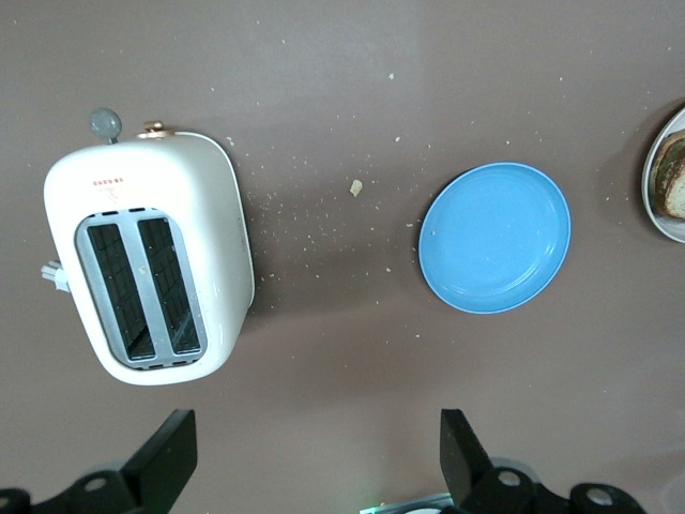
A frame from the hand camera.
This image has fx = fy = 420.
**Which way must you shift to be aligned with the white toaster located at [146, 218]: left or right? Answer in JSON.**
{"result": "left"}

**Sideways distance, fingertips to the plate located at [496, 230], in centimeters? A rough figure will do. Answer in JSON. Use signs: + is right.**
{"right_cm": 20}

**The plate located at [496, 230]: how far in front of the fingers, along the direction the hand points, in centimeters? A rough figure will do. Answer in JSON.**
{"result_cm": 38}

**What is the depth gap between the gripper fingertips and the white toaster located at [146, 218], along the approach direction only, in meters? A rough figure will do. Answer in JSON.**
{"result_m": 0.18}

